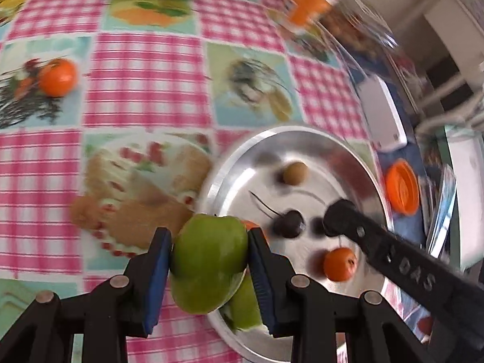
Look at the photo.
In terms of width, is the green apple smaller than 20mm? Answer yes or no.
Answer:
No
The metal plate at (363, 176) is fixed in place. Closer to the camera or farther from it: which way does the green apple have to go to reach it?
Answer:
farther
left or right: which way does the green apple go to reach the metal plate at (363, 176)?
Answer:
right
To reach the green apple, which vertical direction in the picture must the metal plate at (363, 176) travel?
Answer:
down
